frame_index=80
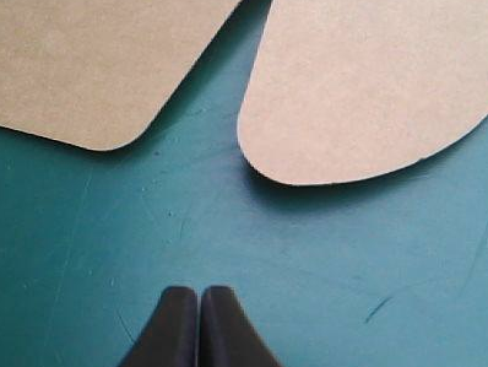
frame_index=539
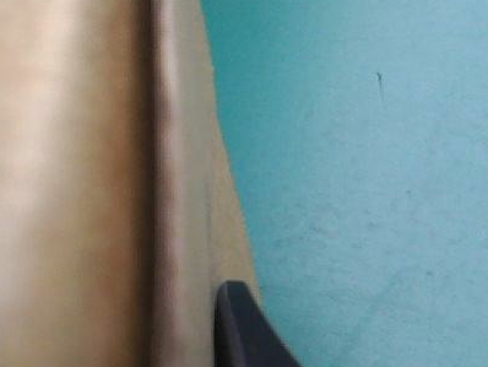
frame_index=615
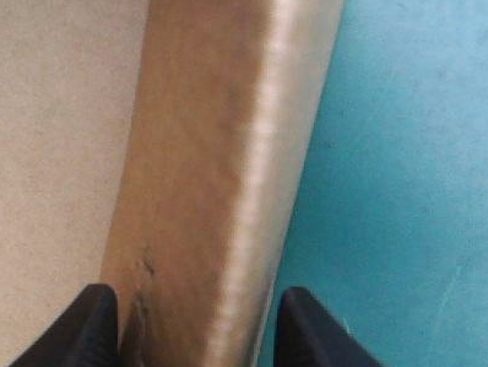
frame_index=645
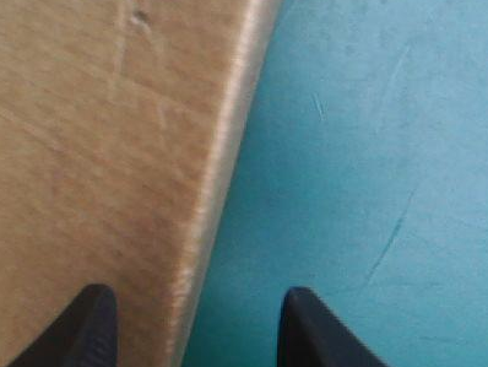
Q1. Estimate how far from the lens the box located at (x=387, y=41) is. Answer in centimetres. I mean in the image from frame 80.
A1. Estimated at 22 cm.

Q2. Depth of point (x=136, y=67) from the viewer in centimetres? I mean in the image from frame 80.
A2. 23 cm from the camera.

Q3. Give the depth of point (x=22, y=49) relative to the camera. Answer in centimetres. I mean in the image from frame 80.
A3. Its depth is about 24 cm.

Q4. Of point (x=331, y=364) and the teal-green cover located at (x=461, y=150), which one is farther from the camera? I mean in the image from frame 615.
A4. I'd go with the teal-green cover located at (x=461, y=150).

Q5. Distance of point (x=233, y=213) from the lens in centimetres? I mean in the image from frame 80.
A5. 21 cm.

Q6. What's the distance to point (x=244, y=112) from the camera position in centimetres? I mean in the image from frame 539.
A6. The camera is 26 cm from point (x=244, y=112).

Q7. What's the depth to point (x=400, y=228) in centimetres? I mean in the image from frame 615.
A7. 18 cm, roughly.

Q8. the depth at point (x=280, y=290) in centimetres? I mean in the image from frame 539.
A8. Maybe 22 cm.

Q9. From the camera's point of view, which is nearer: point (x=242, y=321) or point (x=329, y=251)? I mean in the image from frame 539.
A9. Point (x=242, y=321) is the nearer one.

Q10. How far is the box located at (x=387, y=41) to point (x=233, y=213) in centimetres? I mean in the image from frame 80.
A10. Roughly 8 cm.

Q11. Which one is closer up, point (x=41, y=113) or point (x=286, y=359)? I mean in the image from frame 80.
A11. Point (x=286, y=359) is nearer the lens.

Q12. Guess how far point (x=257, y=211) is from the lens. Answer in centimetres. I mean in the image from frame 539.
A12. Estimated at 24 cm.

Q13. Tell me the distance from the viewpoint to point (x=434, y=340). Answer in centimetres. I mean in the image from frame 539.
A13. Depth: 21 cm.

